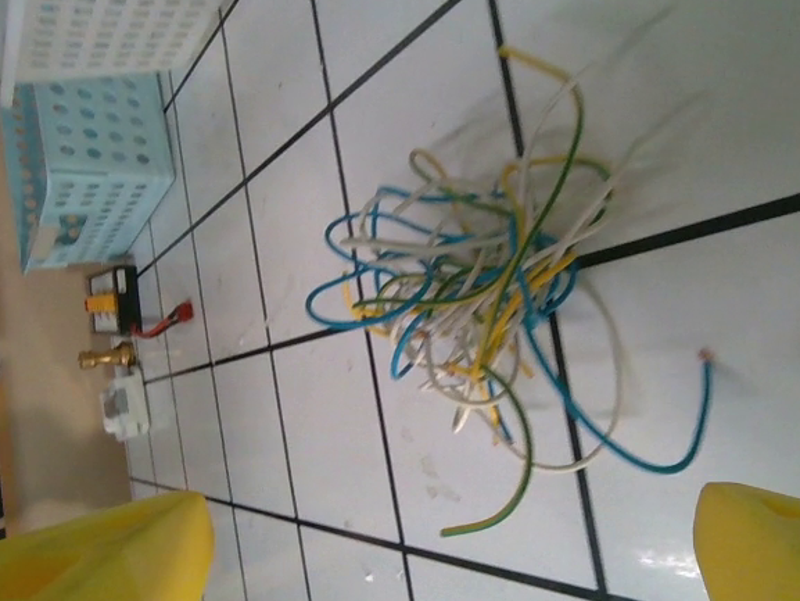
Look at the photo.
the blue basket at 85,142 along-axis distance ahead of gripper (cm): 31.5
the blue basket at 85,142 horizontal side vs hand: left
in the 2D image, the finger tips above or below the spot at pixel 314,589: above
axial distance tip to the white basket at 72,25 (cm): 24.2
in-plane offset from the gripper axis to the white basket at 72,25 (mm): left: 188 / up: 81
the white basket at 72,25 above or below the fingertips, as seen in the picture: above
